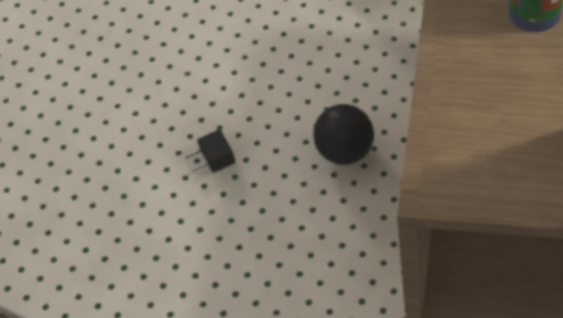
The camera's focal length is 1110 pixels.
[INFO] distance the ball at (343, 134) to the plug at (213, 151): 146 mm
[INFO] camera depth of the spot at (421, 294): 1052 mm
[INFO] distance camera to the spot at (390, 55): 1275 mm
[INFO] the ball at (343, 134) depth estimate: 1154 mm
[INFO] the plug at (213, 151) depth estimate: 1204 mm
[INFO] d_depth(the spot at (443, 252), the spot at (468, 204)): 217 mm
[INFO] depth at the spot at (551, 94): 945 mm
